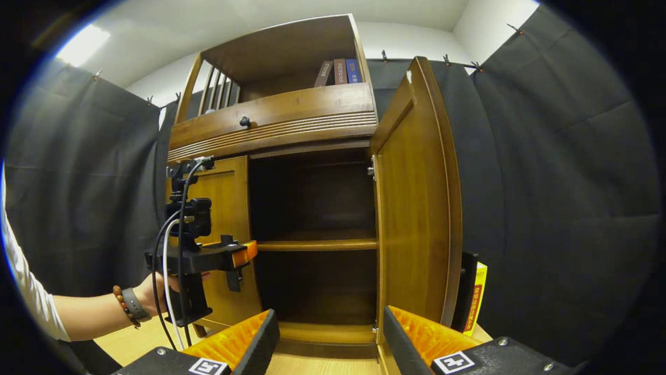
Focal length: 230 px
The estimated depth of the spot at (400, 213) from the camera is 254 millimeters.
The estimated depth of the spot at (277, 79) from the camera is 908 millimeters.
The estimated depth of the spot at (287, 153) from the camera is 458 millimeters.
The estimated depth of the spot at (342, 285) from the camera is 757 millimeters.
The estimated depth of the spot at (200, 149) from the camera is 486 millimeters.
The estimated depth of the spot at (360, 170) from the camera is 781 millimeters.
